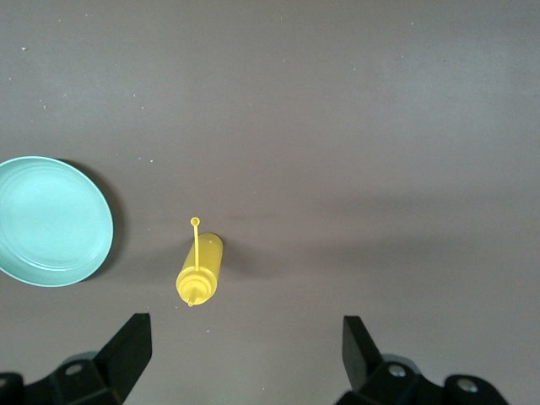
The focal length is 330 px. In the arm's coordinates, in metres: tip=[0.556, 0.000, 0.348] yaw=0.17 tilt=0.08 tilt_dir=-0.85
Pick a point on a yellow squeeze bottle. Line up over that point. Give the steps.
Yellow squeeze bottle: pixel (199, 273)
Where the gripper would land: (253, 202)
Offset right in the image ≈ -0.064 m
Offset up in the image ≈ -0.057 m
Image right, in the arm's axes = (cos(yaw), sin(yaw)) = (cos(0.17), sin(0.17)) = (0.986, 0.169)
Image up, in the arm's axes = (-sin(yaw), cos(yaw)) = (-0.169, 0.986)
Move = offset right * image right + offset up * image up = -0.064 * (0.986, 0.169) + (-0.057) * (-0.169, 0.986) = (-0.053, -0.067) m
Target = tip + move = (0.556, 0.000) + (-0.053, -0.067) = (0.503, -0.067) m
Distance to move = sqrt((-0.053)^2 + (-0.067)^2) = 0.085 m
Already lined up (within 0.02 m)? 0.085 >= 0.02, so no
